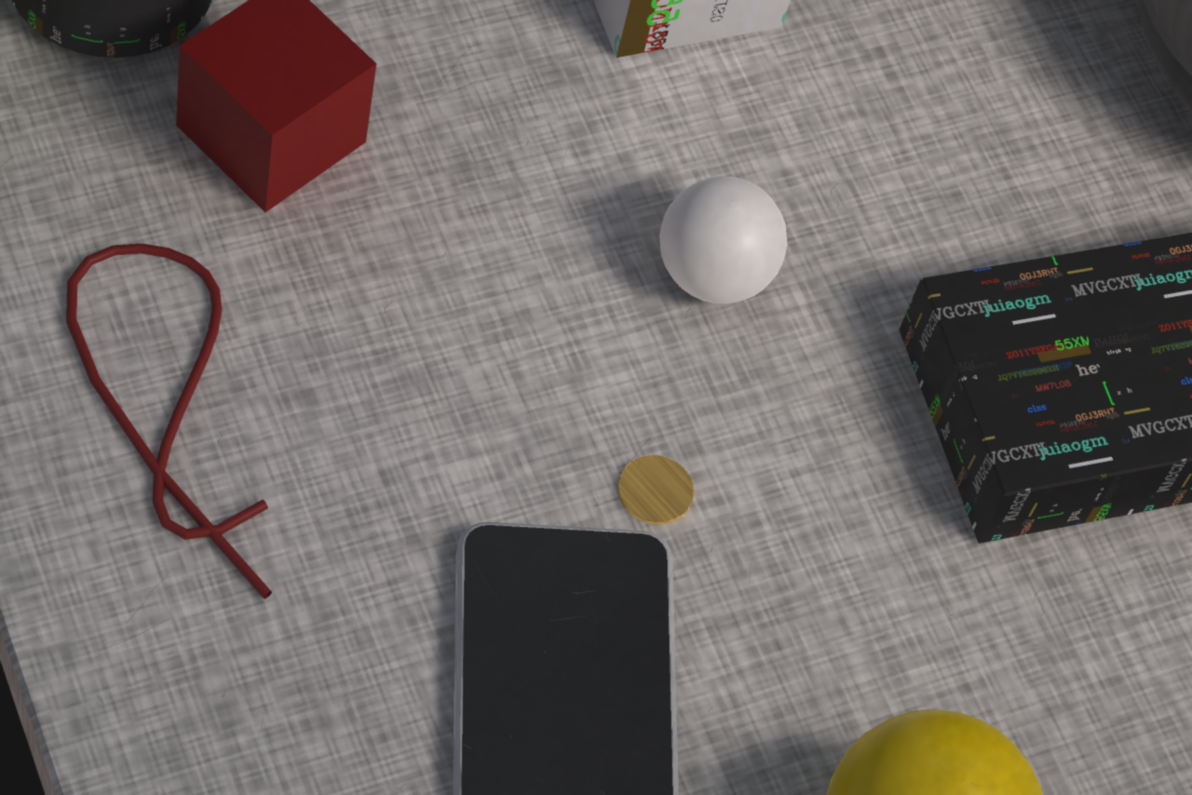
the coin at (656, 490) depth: 1023 mm
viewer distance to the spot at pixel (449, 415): 1029 mm
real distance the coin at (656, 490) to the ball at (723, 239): 86 mm
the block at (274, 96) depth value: 1026 mm
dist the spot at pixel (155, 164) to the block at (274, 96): 60 mm
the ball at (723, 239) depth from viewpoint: 1031 mm
